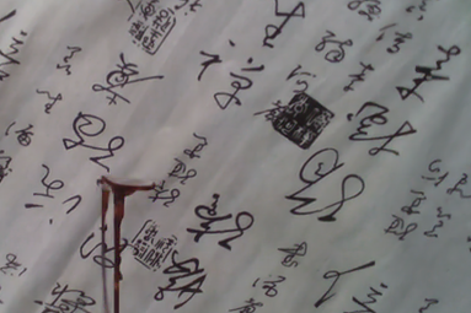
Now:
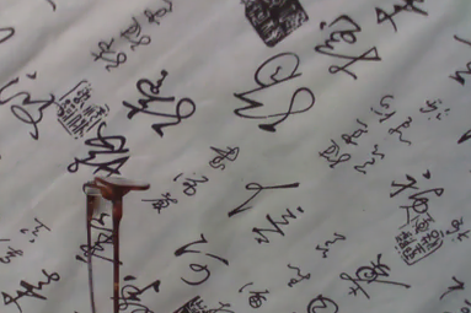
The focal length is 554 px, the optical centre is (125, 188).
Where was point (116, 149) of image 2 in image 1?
[192, 271]
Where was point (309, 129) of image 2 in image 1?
[367, 210]
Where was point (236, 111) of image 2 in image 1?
[292, 210]
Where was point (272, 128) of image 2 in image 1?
[331, 217]
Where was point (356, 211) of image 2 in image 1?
[440, 273]
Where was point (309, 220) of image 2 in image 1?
[395, 293]
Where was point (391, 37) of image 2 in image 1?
[420, 108]
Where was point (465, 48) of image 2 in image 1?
out of view
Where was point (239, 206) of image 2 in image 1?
[323, 296]
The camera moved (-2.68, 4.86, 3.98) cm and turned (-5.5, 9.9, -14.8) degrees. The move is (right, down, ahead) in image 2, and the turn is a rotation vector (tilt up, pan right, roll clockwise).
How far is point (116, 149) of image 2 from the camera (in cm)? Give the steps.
Same point in image 1: (192, 271)
Lens distortion: small
With the camera's turn undone = (192, 271) rotated by (5.5, -9.9, 14.8) degrees = (80, 219)
Parallax in y = 219 - 149 = 70 px
Pixels from centre = 219 - 188 = 31 px
Depth = (focal length * move down - pixels from centre * move ahead) / parallax = (554 * 4.86 - 31 * 3.98) / 70 = (2692.44 - 123.38) / 70 = 2569.06 / 70 = 36.7 cm
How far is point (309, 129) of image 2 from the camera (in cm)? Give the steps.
Same point in image 1: (367, 210)
Lens distortion: small
With the camera's turn undone = (367, 210) rotated by (5.5, -9.9, 14.8) degrees = (254, 203)
Parallax in y = 203 - 129 = 74 px
Pixels from centre = 203 - 188 = 15 px
Depth = (focal length * move down - pixels from centre * move ahead) / parallax = (554 * 4.86 - 15 * 3.98) / 74 = (2692.44 - 59.7) / 74 = 2632.74 / 74 = 35.6 cm
